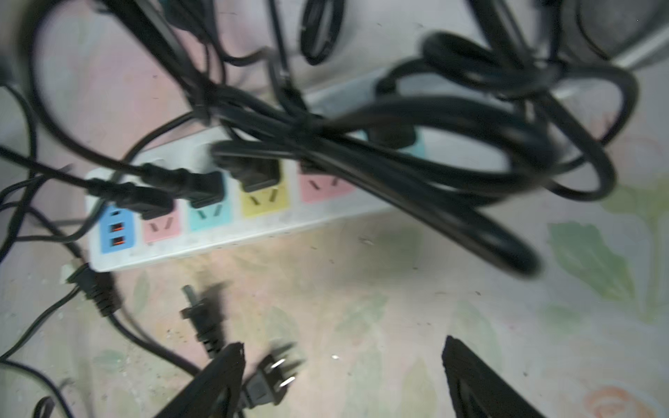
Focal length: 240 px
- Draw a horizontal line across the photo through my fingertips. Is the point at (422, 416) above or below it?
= below
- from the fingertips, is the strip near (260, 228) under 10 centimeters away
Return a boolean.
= true
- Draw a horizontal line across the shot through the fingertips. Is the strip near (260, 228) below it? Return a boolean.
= false
